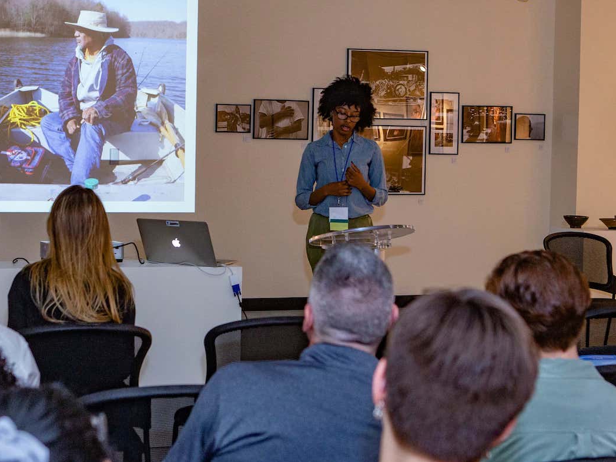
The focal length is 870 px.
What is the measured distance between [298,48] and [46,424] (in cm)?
700

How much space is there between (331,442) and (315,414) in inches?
2.2

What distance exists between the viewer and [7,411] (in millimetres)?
852

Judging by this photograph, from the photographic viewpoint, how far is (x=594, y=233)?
7.10 metres

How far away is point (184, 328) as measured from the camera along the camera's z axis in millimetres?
4239

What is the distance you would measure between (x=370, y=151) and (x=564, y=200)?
339 cm

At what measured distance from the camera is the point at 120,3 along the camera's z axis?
17.9ft

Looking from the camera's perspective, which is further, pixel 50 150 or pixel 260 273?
pixel 260 273

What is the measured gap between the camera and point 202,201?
7456 millimetres

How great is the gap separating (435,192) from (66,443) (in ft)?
24.4

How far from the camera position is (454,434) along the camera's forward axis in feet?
3.47

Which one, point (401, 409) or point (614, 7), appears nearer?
point (401, 409)

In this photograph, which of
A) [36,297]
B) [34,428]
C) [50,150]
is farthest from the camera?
[50,150]

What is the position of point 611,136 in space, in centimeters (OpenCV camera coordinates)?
(271, -85, 817)

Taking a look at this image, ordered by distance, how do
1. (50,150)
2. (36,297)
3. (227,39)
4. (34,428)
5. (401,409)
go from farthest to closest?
(227,39) > (50,150) > (36,297) > (401,409) > (34,428)

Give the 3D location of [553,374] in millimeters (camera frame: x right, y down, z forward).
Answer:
(467, 275, 1721)

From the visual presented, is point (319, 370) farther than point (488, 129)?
No

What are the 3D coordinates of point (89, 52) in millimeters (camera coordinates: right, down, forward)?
(-1396, -1143, 5500)

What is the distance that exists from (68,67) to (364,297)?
14.0 ft

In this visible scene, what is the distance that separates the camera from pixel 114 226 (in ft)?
23.7

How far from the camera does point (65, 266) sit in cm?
291

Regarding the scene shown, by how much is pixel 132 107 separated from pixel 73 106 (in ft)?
1.22

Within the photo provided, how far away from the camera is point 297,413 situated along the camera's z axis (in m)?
1.50
